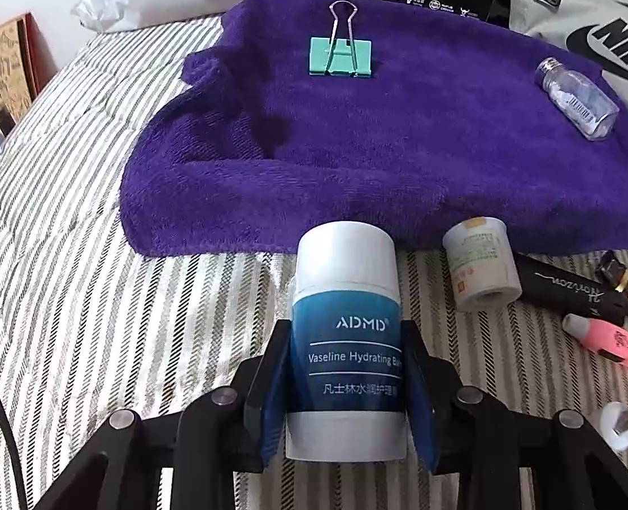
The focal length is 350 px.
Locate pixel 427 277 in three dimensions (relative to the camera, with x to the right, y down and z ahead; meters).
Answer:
(0.048, 0.010, 0.143)

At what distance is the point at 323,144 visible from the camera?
172mm

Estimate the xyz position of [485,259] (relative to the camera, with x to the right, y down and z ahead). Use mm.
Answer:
(65, 2, 121)

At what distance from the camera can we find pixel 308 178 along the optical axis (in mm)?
119

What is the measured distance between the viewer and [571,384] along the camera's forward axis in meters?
0.12

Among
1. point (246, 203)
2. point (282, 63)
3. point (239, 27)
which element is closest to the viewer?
point (246, 203)

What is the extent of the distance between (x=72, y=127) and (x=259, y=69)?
0.14m

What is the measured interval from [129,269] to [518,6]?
1.412ft

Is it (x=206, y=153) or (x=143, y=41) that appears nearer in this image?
(x=206, y=153)

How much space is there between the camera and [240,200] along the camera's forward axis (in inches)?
4.74

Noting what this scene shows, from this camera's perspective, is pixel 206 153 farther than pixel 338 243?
Yes

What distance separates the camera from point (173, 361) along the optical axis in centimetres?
12.1

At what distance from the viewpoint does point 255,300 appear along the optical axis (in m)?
0.14

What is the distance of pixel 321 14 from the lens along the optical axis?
0.720ft

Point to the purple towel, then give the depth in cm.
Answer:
(406, 132), 18.2 cm

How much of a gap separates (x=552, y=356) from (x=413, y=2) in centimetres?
35.4

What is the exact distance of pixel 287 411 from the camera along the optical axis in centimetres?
9.2

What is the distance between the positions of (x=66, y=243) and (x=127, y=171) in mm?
63
